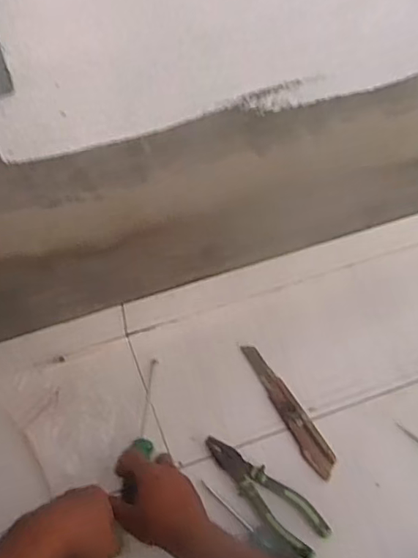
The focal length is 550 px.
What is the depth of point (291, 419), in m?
0.717
